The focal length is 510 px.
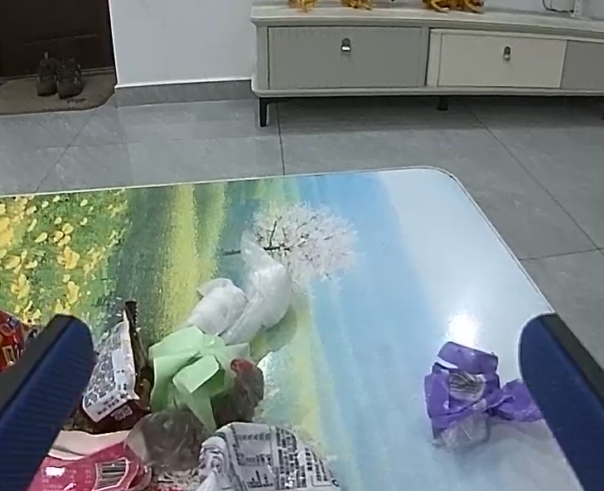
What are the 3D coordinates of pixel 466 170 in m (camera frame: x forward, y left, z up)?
(1.565, -0.530, 0.233)

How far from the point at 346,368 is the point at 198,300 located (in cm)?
13.1

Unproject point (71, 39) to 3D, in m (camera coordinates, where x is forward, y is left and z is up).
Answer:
(2.399, 1.265, 1.080)

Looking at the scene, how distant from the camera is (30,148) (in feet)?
5.627

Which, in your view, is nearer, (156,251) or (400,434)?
(400,434)

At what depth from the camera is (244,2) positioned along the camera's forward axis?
1835mm

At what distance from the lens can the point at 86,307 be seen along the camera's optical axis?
0.382 metres

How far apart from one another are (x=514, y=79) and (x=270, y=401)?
1.886m

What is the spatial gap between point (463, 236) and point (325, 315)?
162mm

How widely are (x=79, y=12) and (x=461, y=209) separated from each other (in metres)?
2.558

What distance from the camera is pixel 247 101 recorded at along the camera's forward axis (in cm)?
205.8

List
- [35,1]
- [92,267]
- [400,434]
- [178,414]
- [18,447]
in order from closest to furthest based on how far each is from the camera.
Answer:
[18,447] < [178,414] < [400,434] < [92,267] < [35,1]

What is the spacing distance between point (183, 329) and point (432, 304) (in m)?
0.188

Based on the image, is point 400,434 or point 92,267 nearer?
point 400,434

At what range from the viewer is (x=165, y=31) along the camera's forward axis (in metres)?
1.892

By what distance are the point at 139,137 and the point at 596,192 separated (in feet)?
5.274

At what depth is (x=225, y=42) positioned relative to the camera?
75.96 inches

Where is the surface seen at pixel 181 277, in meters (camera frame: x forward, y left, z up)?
(0.416, 0.100, -0.028)

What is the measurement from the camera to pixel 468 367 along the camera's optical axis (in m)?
0.283

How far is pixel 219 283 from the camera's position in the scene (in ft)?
1.289

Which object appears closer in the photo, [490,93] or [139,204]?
[139,204]

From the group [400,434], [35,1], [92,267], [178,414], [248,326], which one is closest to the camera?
[178,414]

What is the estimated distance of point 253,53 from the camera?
197.3 cm
